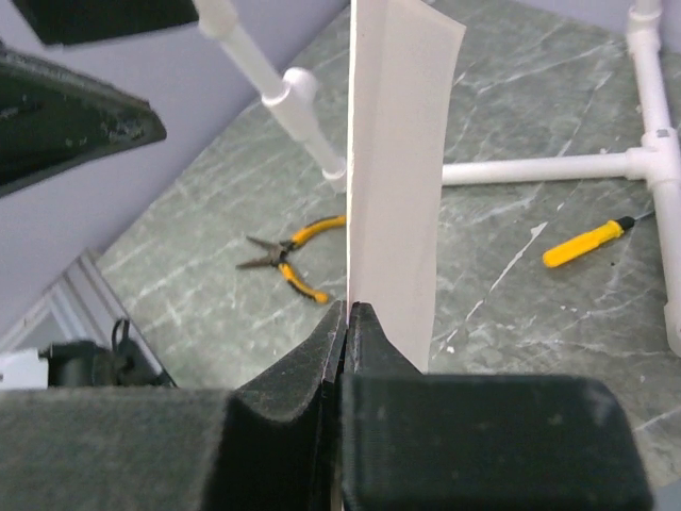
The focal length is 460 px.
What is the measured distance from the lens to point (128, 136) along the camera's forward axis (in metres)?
0.163

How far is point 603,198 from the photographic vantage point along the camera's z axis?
0.483 meters

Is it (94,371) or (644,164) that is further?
(94,371)

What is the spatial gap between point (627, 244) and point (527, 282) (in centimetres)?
10.8

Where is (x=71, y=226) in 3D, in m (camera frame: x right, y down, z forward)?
(-0.406, -0.044, 0.723)

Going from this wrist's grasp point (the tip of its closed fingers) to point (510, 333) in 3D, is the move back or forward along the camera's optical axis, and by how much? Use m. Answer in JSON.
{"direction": "forward", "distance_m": 0.314}

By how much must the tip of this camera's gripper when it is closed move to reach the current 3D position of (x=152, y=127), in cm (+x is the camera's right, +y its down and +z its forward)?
(-6.8, -6.2, 1.3)

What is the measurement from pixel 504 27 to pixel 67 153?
0.643 metres

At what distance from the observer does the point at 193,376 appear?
58.8 centimetres

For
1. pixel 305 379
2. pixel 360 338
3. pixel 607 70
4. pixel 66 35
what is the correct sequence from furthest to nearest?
pixel 607 70 > pixel 66 35 > pixel 360 338 > pixel 305 379

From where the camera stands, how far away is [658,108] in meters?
0.472

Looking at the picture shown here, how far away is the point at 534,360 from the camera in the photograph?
44.5cm

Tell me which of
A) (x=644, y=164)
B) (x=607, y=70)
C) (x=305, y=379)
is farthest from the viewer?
(x=607, y=70)

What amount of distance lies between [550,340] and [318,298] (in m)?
0.260

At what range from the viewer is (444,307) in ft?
1.645

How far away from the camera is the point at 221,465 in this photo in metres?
0.035

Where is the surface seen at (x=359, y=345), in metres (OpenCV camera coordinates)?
(0.004, 0.020, 0.103)

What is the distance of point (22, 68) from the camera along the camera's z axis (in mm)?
141

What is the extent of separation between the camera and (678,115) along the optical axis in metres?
0.490

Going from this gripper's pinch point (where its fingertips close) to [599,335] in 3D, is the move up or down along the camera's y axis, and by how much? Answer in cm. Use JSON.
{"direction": "down", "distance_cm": 6.0}

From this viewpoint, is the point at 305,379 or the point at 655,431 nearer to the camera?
the point at 305,379

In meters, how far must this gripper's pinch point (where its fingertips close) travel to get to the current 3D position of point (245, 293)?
0.480

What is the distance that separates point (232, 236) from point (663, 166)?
0.528 m

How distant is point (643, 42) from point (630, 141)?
0.402 ft

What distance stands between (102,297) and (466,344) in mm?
535

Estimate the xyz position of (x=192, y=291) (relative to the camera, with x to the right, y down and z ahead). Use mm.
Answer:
(-202, 49, 647)
